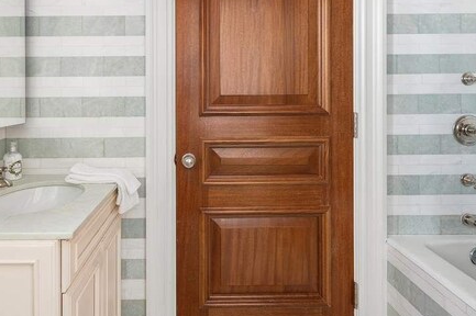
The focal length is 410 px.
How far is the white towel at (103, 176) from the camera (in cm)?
168.0
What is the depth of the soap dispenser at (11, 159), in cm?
166.5
